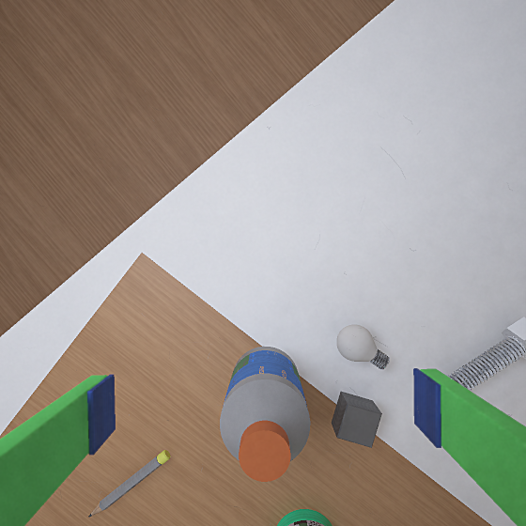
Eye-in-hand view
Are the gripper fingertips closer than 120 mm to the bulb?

No.

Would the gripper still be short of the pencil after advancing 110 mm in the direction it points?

Yes.

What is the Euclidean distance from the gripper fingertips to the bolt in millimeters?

288

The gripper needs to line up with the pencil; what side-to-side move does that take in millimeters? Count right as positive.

-119

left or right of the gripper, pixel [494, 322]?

right

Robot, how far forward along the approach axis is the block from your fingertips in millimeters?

196

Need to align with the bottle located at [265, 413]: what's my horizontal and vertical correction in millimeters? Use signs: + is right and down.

(1, 52)

